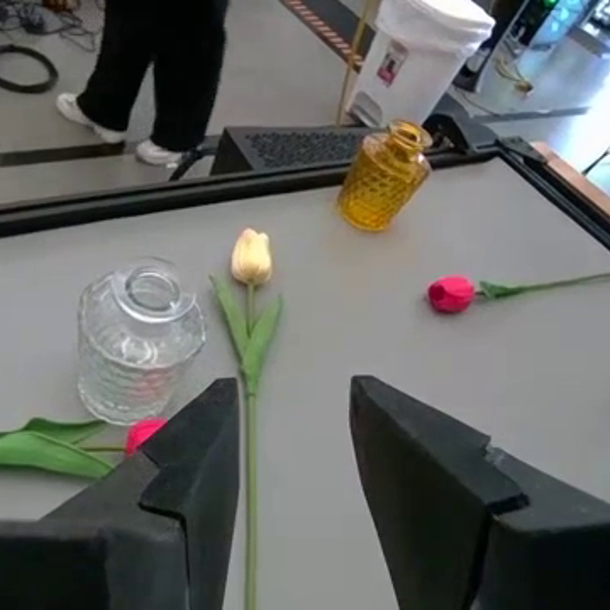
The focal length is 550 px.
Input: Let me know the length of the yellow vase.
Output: about 11.1 centimeters
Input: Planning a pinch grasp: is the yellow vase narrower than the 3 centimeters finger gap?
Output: no
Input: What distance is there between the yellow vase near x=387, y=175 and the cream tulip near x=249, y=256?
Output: about 17.5 centimeters
